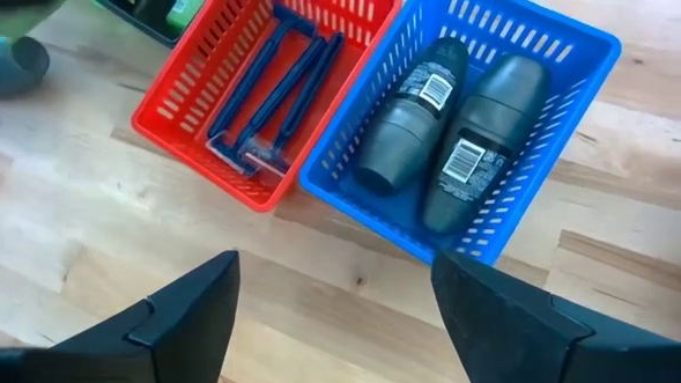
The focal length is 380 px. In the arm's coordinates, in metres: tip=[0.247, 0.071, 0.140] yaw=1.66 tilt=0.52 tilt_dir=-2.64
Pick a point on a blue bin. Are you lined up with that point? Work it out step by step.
Blue bin: at (502, 27)
Where the gripper would land: (376, 260)
Offset right in the image ≈ 0.080 m
Offset up in the image ≈ 0.141 m
Image right, in the arm's axes = (cos(yaw), sin(yaw)) = (cos(1.66), sin(1.66)) = (-0.089, 0.996)
Image up, in the arm's axes = (-sin(yaw), cos(yaw)) = (-0.996, -0.089)
Move = offset right × image right + offset up × image up = 0.080 × (-0.089, 0.996) + 0.141 × (-0.996, -0.089) = (-0.148, 0.067) m
New position = tip + move = (0.247, 0.071) + (-0.148, 0.067) = (0.099, 0.138) m
Distance to move = √((-0.148)² + 0.067²) = 0.162 m
Lined up (within 0.02 m)? 0.162 ≥ 0.02, so no
